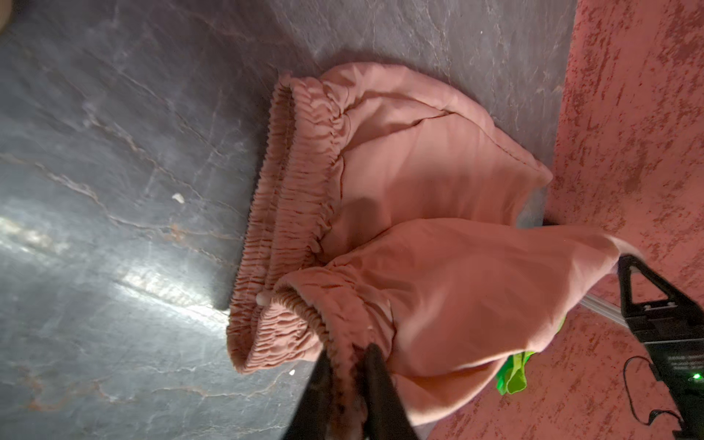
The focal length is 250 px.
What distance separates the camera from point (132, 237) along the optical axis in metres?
0.124

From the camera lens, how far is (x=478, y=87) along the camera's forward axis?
262 millimetres

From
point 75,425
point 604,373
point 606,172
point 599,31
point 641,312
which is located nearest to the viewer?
point 75,425

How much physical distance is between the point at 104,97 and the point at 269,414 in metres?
0.267

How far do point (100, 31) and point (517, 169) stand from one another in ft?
1.424

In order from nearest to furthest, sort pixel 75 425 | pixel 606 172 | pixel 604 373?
1. pixel 75 425
2. pixel 606 172
3. pixel 604 373

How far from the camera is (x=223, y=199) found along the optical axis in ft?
0.474

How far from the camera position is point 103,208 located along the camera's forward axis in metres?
0.113

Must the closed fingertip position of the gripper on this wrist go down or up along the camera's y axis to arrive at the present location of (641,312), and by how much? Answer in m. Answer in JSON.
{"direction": "down", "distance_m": 0.064}

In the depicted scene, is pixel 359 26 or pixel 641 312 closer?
pixel 359 26

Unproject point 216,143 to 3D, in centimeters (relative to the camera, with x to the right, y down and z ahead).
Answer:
(-7.1, -3.7, 13.2)

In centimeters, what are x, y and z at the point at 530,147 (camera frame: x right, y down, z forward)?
(30.7, -11.1, 41.7)

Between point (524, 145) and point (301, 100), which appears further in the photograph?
point (524, 145)

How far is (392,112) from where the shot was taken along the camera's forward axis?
0.614 ft

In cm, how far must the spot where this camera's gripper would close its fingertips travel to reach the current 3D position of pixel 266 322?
8.2

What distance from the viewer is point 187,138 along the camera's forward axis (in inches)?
4.84

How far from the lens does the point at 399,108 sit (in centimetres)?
19.0

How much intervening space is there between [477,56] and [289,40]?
0.200 m

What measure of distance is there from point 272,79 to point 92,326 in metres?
0.153

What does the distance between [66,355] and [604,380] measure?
112.8 centimetres

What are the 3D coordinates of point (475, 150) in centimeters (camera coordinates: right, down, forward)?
(14.2, -7.2, 27.7)

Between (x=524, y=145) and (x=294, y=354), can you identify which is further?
(x=524, y=145)

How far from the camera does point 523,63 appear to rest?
30.1cm

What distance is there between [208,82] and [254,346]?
147 millimetres

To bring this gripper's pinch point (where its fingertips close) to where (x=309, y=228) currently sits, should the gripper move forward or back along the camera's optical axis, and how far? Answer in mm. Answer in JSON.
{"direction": "forward", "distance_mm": 68}

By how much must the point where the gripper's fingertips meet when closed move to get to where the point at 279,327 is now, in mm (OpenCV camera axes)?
(-45, 18, 71)

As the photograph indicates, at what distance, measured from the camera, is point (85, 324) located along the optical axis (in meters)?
0.125
